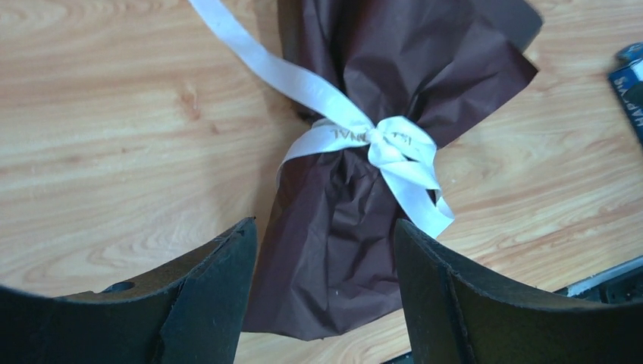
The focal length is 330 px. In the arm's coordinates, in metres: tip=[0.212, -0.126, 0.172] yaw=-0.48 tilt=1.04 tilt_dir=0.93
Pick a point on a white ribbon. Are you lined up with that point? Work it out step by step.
White ribbon: pixel (403, 149)
Going straight down, the gripper lands at: (287, 224)
Gap right in the image: about 0.097 m
Gap up in the image: about 0.065 m
Image right, in the arm's axes = (cos(yaw), sin(yaw)) = (cos(-0.48), sin(-0.48)) = (0.887, -0.462)
Image up, in the arm's axes = (-sin(yaw), cos(yaw)) = (0.462, 0.887)
Move = gap right * image right + gap up * image up = 0.097 * (0.887, -0.462) + 0.065 * (0.462, 0.887) = (0.116, 0.013) m
New position = tip + move = (0.212, -0.126) + (0.116, 0.013) = (0.328, -0.113) m
Distance to move = sqrt(0.116^2 + 0.013^2) = 0.117 m
Lined up (within 0.02 m)? 0.117 >= 0.02, so no
